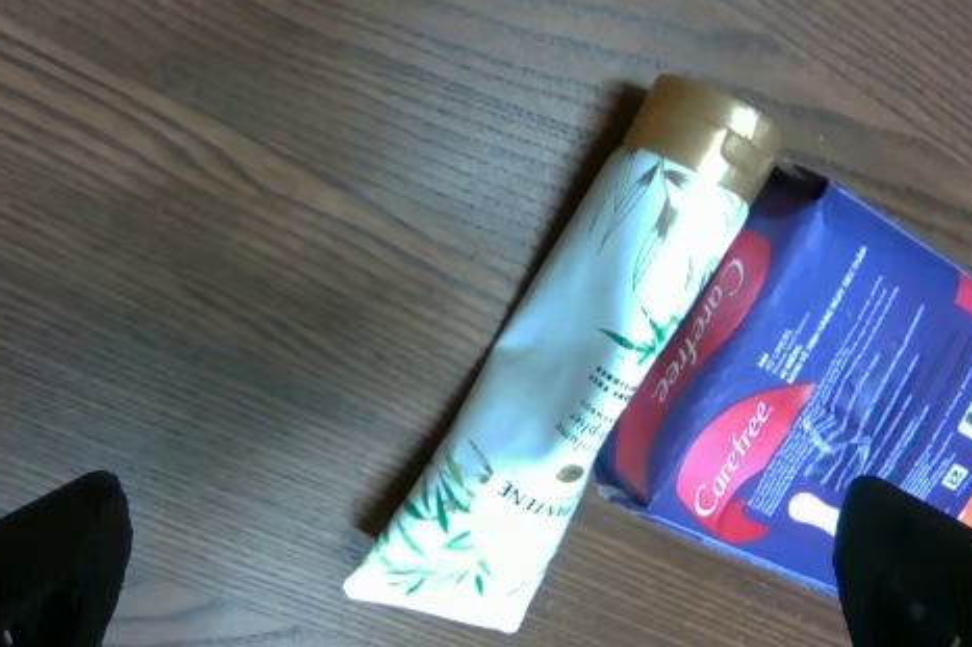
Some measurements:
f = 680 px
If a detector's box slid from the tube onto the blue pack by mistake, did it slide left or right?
right
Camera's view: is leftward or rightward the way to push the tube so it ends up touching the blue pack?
rightward
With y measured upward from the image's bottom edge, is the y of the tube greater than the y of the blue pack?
no
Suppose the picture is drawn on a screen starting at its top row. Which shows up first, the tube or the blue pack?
the blue pack
